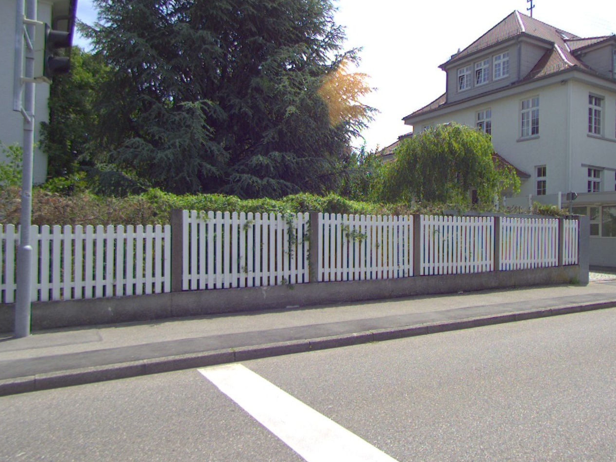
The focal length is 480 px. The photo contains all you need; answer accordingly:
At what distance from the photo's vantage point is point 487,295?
9.38 meters

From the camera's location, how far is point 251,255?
813 centimetres

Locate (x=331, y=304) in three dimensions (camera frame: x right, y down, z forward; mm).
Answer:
(403, 1222, 8236)

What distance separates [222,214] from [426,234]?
4.46 metres

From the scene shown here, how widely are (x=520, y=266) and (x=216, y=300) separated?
7.60 metres

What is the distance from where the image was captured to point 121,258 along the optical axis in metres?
7.19

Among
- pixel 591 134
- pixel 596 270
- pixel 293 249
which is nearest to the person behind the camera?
pixel 293 249

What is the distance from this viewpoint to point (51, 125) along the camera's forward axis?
11781 millimetres

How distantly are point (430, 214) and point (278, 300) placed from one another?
399 centimetres

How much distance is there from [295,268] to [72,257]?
3.54m

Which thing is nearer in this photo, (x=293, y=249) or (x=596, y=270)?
(x=293, y=249)

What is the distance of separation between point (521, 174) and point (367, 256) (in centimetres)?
1725

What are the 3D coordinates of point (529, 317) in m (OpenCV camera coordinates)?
(3.73, 1.40, 7.96)

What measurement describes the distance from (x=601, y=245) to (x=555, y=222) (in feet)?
28.7

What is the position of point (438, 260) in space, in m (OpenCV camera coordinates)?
(2.81, 0.60, 10.20)

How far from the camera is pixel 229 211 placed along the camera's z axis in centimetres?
796

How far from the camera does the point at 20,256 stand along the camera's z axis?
6.11 metres

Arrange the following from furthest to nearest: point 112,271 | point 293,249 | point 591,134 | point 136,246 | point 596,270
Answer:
point 591,134 → point 596,270 → point 293,249 → point 112,271 → point 136,246

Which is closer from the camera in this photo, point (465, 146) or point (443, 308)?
point (443, 308)

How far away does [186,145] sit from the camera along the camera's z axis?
1221 cm

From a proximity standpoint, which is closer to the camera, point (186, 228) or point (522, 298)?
point (186, 228)

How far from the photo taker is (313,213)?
865cm

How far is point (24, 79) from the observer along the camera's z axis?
241 inches
